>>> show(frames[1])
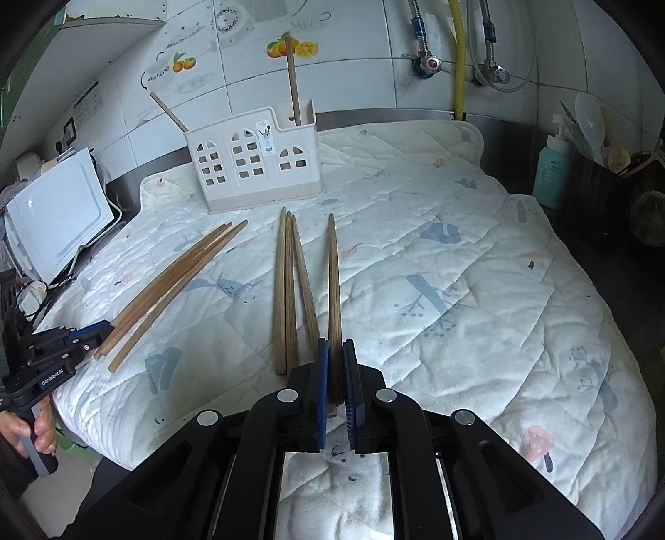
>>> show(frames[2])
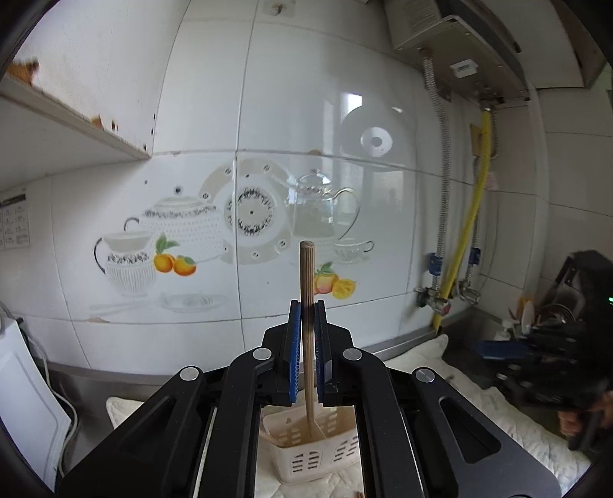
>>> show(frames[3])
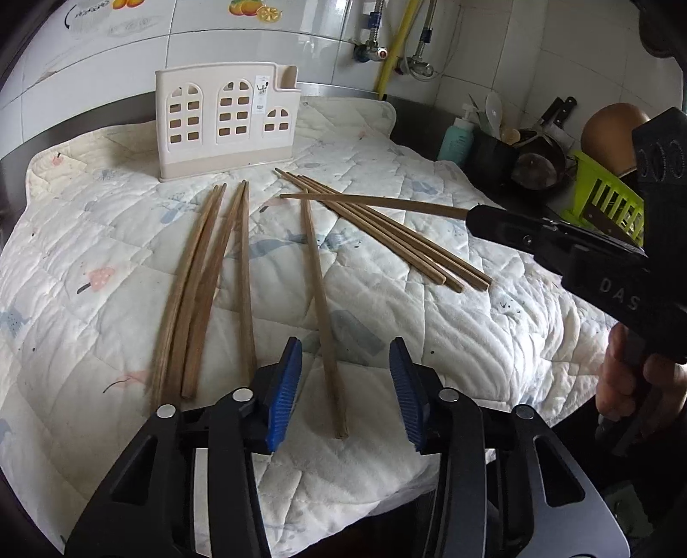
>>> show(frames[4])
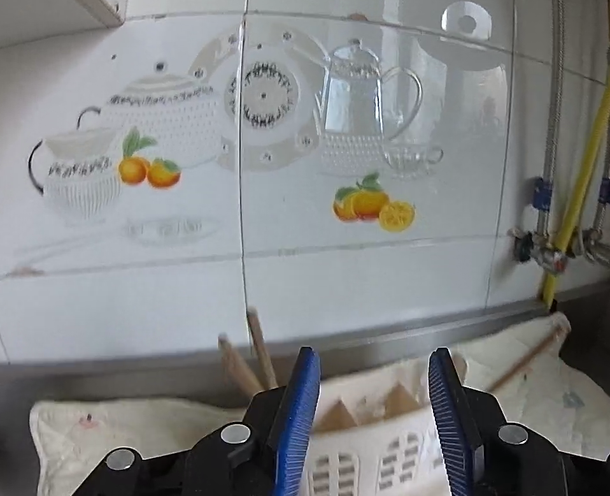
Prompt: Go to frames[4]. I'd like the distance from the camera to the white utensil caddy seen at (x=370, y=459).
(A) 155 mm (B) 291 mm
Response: B

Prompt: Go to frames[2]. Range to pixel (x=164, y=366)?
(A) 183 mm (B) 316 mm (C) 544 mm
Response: B

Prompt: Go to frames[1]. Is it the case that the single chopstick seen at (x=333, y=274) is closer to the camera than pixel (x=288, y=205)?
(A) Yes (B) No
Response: A

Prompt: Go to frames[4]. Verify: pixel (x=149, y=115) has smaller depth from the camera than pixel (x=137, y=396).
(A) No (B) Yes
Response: B

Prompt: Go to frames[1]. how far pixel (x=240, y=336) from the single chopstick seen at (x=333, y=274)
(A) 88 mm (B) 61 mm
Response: A

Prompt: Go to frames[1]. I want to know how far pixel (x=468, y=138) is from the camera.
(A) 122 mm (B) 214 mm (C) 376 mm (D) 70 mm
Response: C

